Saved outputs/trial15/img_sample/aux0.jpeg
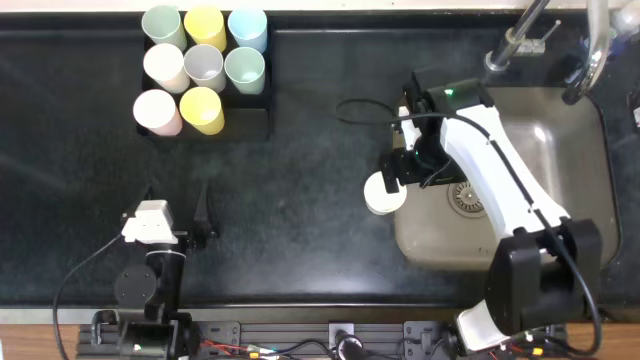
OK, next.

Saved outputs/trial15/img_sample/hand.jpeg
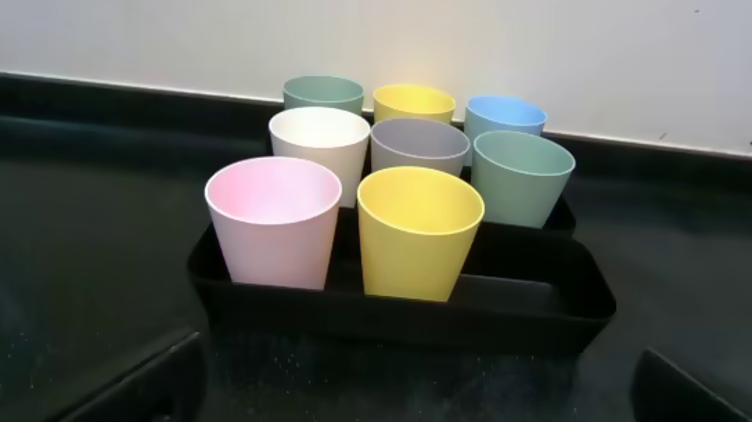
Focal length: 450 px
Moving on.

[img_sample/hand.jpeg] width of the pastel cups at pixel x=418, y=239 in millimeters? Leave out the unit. 68
